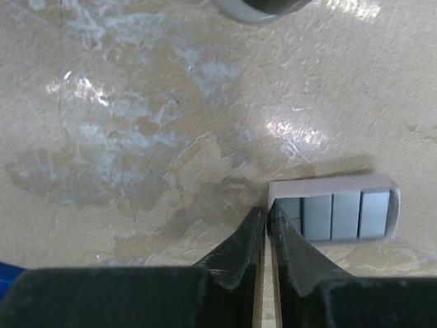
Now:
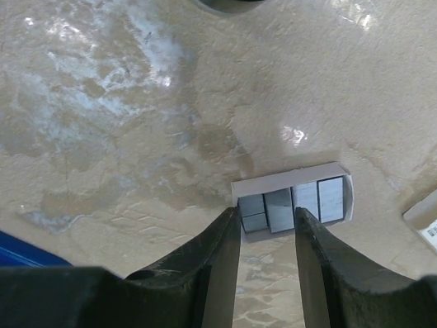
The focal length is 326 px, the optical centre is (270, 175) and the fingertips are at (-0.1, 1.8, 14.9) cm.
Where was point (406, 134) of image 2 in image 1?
out of view
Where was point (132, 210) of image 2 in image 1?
[201, 240]
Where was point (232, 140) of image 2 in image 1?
[289, 148]
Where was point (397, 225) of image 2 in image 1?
out of view
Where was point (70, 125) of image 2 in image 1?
[131, 167]
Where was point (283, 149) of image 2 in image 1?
[342, 148]
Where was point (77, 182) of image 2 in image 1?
[145, 222]
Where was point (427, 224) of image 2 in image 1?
out of view
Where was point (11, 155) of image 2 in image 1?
[81, 208]
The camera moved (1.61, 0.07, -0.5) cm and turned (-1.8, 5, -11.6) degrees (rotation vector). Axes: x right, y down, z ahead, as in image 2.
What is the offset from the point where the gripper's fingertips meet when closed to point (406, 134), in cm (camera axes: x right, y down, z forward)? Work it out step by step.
Match in image 1: out of view, so can't triangulate
Depth by eye: about 16.2 cm
Right of the camera = (x - centre x) * depth / focal length = (406 - 270) * 16.2 / 326 = 6.8 cm
Down from the camera = (y - centre y) * depth / focal length = (134 - 175) * 16.2 / 326 = -2.0 cm
From the fingertips = (right, down, depth) - fingertips = (6.8, -2.0, 16.2) - (-0.1, 1.8, 14.9) = (6.9, -3.8, 1.3) cm
Between the fingers? no
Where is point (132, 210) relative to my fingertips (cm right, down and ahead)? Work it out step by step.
Match in image 1: (201, 240)
Lens distortion: small
With the camera's turn undone = (201, 240) rotated by (1.8, -5, 11.6) degrees = (160, 213)
Disparity in x = 160 - 132 = 28 px
Pixels from centre = 160 - 270 = -110 px
Depth = (focal length * move right - pixels from centre * move ahead) / disparity = (326 * 1.61 - (-110) * (-0.5)) / 28 = (524.86 - 55) / 28 = 469.86 / 28 = 16.8 cm
Right of the camera = (x - centre x) * depth / focal length = (132 - 270) * 16.8 / 326 = -7.1 cm
Down from the camera = (y - centre y) * depth / focal length = (210 - 175) * 16.8 / 326 = 1.8 cm
From the fingertips = (right, down, depth) - fingertips = (-7.1, 1.8, 16.8) - (-0.1, 1.8, 14.9) = (-7.0, 0.0, 1.9) cm
Between the fingers? no
